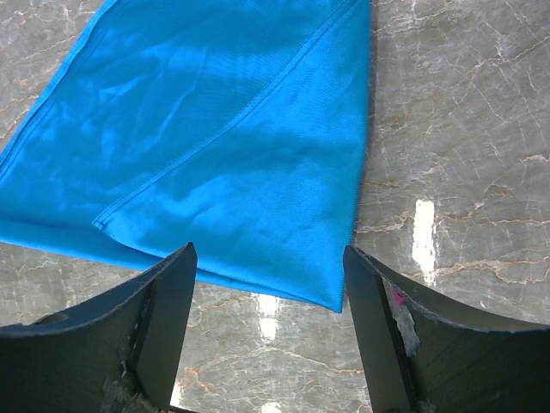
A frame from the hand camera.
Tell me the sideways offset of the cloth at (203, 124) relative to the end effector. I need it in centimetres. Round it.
5 cm to the left.
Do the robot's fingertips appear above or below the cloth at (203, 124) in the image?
Below.
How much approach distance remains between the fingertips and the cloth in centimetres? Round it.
15 cm.
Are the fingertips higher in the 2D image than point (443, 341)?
Yes.
